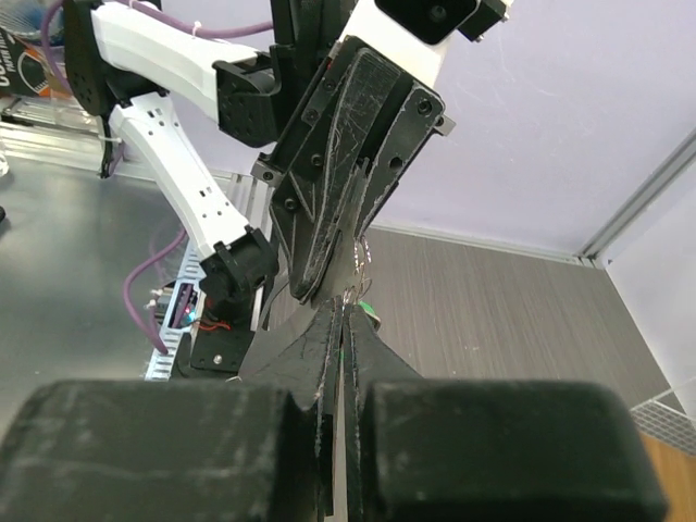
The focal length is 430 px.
From the viewpoint, point (x=250, y=277) is farther than point (x=274, y=367) by approximately 42cm.
Along the camera's viewing axis, point (x=679, y=225) is 79cm out.
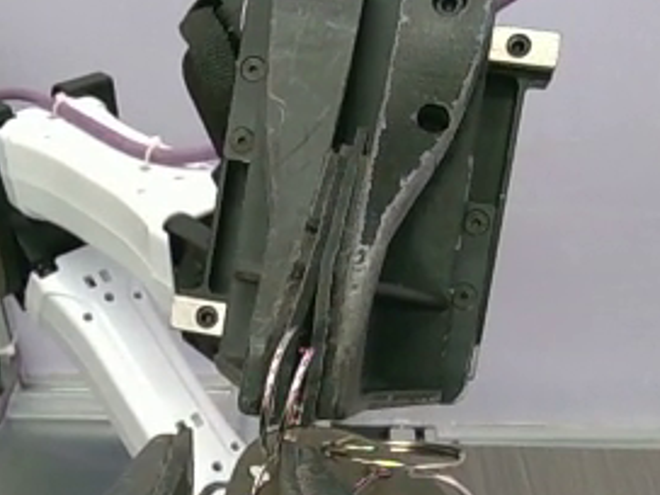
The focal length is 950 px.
Along the camera's viewing axis, point (x=78, y=66) is 70cm out.
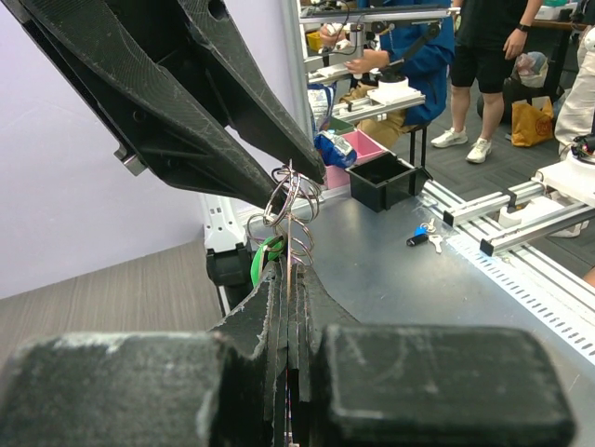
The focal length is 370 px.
Along the camera's viewing axis, point (x=547, y=52) is 283cm out.
